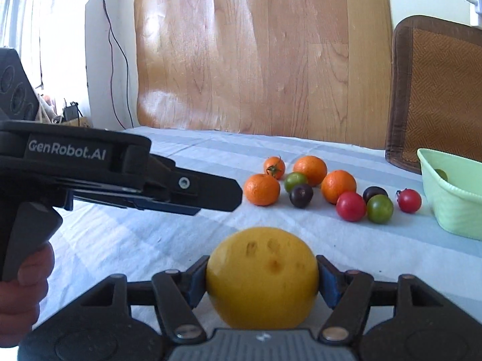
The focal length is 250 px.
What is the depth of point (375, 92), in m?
0.429
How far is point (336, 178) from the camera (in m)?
0.252
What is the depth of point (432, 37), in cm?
29.7
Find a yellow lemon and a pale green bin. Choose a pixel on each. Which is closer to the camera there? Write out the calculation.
Yellow lemon: at (262, 281), depth: about 9.1 cm
Pale green bin: at (475, 204), depth: about 17.0 cm
Depths: 9.1 < 17.0
Answer: yellow lemon
